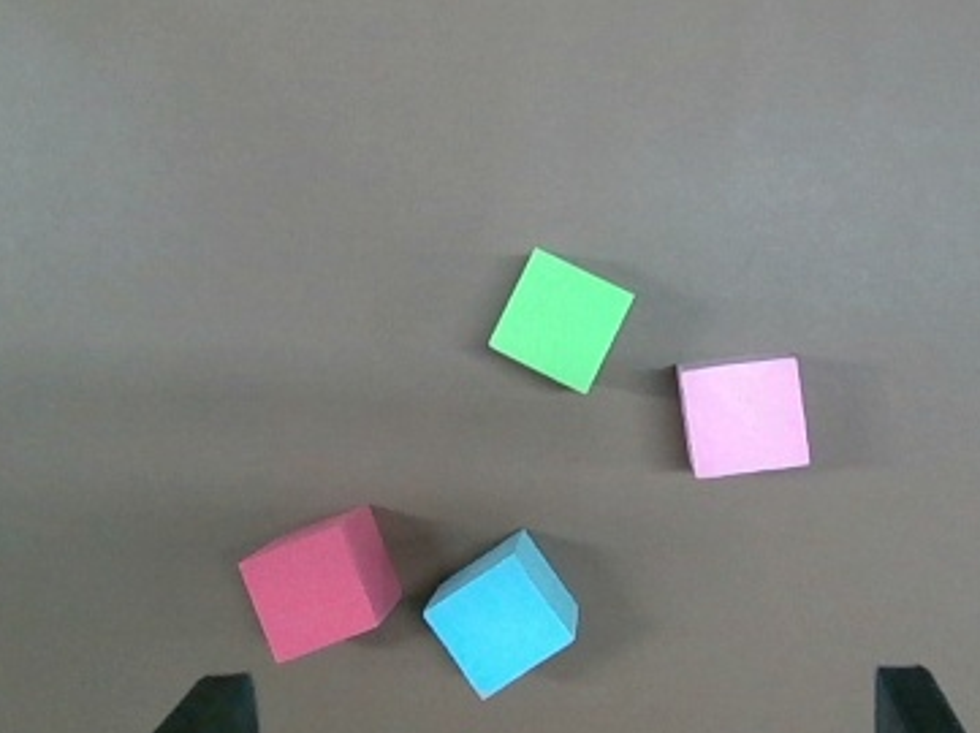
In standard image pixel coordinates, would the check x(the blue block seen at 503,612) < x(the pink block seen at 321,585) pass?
no
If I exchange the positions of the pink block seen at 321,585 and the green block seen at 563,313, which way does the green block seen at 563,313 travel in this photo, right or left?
left
